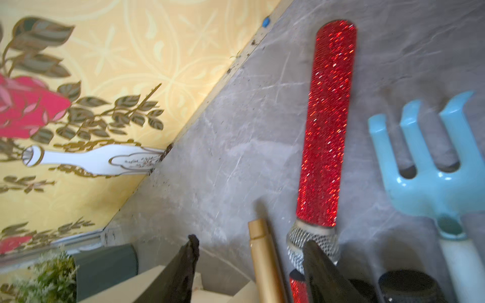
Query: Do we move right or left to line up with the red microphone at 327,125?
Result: right
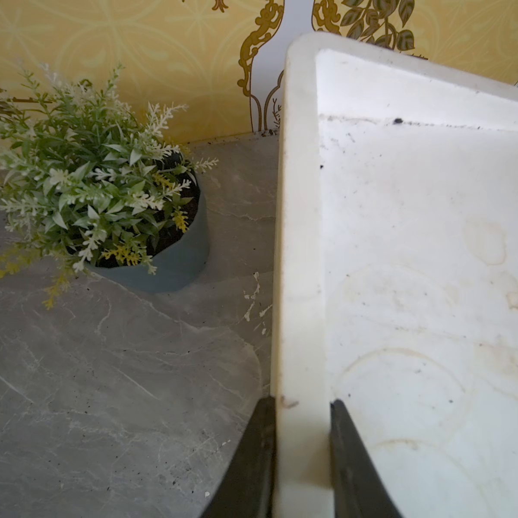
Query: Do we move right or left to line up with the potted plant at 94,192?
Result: left
